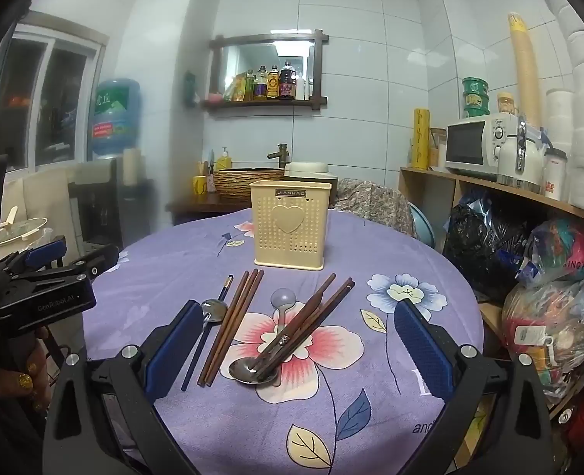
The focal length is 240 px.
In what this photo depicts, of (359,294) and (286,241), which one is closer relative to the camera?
(359,294)

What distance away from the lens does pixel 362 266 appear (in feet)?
1.472

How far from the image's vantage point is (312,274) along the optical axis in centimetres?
41.7

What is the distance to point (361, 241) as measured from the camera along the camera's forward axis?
573mm

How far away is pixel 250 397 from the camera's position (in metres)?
0.183

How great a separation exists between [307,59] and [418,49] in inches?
31.36

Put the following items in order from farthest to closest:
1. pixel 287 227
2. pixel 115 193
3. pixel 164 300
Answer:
pixel 115 193, pixel 287 227, pixel 164 300

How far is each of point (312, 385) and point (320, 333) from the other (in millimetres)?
82

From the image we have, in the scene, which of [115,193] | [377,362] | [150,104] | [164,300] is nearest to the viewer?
[377,362]

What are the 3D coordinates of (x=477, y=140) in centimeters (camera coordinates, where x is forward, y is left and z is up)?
(67.7, -74.7, 38.8)

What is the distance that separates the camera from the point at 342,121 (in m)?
1.293

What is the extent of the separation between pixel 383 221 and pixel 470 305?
2.364 feet

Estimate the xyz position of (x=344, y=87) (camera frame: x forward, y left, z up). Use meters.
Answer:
(1.219, -0.319, 0.916)

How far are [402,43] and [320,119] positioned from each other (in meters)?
0.852

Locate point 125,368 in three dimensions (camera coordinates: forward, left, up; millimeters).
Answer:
(54, 55, -43)

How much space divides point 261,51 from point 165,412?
1.691 meters

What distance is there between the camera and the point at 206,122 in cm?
133.2

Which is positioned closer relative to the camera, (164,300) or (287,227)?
(164,300)

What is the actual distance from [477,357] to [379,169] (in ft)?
4.847

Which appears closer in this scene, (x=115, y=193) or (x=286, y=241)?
(x=286, y=241)

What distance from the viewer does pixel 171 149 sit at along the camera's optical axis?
1.038 metres

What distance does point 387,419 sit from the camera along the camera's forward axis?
0.151m

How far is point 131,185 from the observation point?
86.8 centimetres
